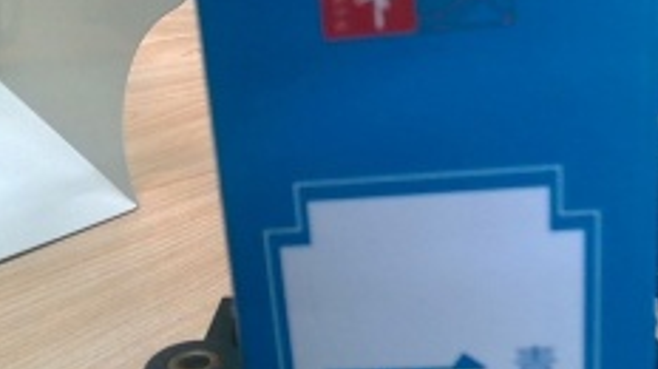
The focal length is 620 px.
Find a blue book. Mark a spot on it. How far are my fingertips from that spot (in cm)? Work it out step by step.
Where the fingertips would meet: pixel (402, 270), depth ≈ 11.4 cm
Blue book: pixel (429, 21), depth ≈ 5.0 cm
Ahead = object depth - fingertip depth = 5.0 - 11.4 = -6.4 cm
Right of the fingertips ≈ -0.3 cm
Down from the fingertips ≈ -2.4 cm
Total distance = √(ahead² + right² + down²) = √((-6.4)² + (-0.3)² + (-2.4)²) = 6.8 cm
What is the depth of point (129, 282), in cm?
28.1
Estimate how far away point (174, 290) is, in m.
0.288
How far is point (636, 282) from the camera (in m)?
0.055
